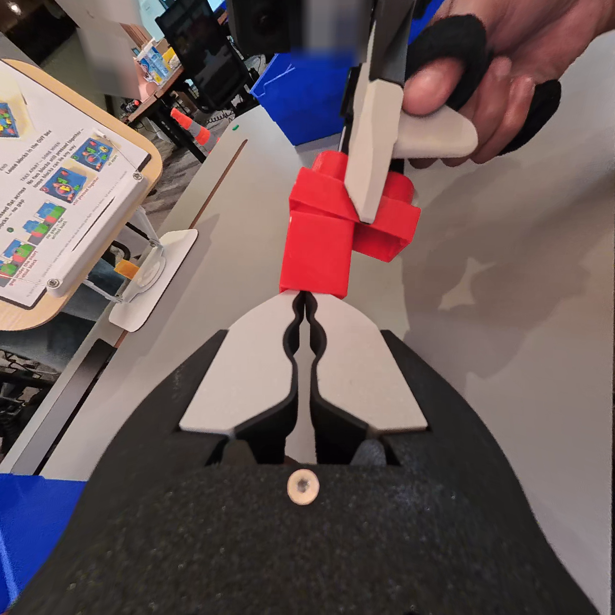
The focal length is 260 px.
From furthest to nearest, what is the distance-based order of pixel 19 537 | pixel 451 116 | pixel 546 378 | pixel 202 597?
1. pixel 19 537
2. pixel 546 378
3. pixel 451 116
4. pixel 202 597

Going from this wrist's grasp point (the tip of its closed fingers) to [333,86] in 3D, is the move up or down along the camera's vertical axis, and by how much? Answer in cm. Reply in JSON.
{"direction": "up", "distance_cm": 27.8}

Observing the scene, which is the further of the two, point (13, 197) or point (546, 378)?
point (13, 197)

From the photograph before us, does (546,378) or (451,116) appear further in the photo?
(546,378)

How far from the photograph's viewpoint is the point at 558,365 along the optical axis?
0.494 feet

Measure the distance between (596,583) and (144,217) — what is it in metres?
0.609

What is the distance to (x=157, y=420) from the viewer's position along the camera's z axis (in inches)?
2.55

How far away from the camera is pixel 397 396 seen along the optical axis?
7.1cm

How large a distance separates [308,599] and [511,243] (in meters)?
0.239

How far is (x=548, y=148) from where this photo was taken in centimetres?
21.6

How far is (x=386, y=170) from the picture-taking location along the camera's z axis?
4.40 inches

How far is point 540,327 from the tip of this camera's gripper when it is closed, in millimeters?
151

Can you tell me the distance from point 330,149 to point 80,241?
1.242 feet

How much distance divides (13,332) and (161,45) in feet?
9.666

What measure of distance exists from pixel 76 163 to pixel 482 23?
0.492 meters

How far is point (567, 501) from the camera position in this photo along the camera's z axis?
0.126 metres

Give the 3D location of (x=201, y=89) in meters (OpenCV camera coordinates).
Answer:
(-0.930, -1.909, 2.260)

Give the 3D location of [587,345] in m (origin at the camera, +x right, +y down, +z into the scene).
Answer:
(0.161, 0.022, 0.148)

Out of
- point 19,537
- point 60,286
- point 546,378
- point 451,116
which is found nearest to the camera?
point 451,116

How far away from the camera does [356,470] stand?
51mm

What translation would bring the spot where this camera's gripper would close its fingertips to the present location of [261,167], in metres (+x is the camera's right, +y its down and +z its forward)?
(-0.087, -0.260, 0.354)

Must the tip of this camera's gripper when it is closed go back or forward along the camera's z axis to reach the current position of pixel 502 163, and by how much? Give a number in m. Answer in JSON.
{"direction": "forward", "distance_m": 0.088}

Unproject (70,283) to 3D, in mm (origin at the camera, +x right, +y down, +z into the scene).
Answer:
(-319, -32, 348)

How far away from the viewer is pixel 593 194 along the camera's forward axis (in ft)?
0.597

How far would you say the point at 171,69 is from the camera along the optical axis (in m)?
2.222

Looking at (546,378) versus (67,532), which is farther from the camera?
(546,378)

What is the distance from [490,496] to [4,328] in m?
0.493
